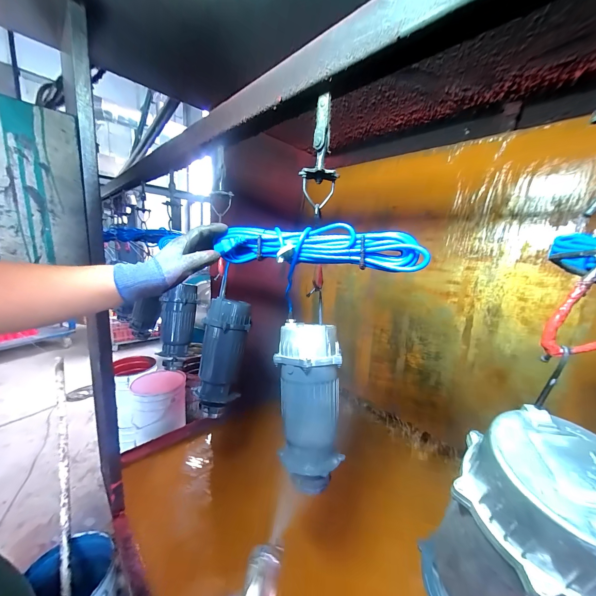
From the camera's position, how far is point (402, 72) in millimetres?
839

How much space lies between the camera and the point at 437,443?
124.2cm

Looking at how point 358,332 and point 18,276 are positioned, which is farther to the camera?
point 358,332

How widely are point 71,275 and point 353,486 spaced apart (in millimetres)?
1261

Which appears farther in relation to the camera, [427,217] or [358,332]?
[358,332]

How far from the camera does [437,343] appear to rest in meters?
1.106

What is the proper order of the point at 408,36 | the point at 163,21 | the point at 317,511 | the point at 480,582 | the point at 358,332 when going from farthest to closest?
1. the point at 358,332
2. the point at 317,511
3. the point at 163,21
4. the point at 408,36
5. the point at 480,582

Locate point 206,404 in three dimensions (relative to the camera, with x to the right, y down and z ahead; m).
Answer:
(-0.287, 0.334, 0.821)

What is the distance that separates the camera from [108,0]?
0.793 metres

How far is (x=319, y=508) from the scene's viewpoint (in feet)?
3.521

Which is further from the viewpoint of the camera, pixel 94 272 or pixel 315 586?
pixel 315 586

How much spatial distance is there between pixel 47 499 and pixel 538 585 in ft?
8.104

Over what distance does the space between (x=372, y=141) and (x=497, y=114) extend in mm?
529

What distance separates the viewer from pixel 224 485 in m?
1.190

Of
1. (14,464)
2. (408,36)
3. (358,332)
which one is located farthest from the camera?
(14,464)

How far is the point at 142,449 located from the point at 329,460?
3.754 ft

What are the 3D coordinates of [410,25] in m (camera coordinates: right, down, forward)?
(0.148, -0.361, 0.346)

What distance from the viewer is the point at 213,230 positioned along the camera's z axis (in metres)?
0.482

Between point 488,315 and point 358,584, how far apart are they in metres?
1.015

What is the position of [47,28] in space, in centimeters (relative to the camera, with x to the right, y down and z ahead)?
(-78.7, -84.6, 82.1)

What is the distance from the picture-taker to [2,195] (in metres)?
0.637

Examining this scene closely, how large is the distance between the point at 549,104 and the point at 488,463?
1.250m

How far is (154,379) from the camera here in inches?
61.81
